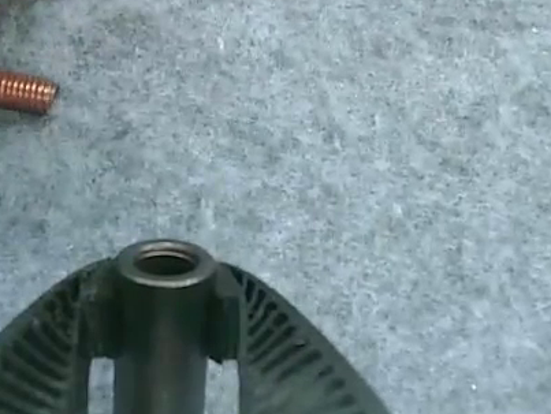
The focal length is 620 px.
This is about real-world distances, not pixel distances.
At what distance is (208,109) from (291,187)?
29mm

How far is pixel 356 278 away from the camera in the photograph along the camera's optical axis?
0.15 metres

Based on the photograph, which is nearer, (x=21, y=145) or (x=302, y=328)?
(x=302, y=328)

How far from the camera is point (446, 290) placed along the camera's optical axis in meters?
0.16

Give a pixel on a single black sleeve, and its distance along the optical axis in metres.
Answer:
(159,365), 0.112 metres

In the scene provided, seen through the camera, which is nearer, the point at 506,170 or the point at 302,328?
the point at 302,328

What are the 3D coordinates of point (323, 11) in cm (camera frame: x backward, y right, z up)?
(-16.5, 1.3, 5.2)

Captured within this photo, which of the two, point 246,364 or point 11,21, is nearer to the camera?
point 246,364

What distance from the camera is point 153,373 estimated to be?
0.370ft

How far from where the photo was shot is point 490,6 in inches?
6.75

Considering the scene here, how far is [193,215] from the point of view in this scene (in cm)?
15.1

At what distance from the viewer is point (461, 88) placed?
0.17m

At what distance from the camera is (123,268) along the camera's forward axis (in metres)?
0.11

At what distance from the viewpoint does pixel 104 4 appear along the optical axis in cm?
15.8

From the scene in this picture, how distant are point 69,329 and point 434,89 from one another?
0.11 meters

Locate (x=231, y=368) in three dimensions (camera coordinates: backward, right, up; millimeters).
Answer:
(-143, -10, -36)

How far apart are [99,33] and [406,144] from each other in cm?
8.4

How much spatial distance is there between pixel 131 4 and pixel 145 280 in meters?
0.09
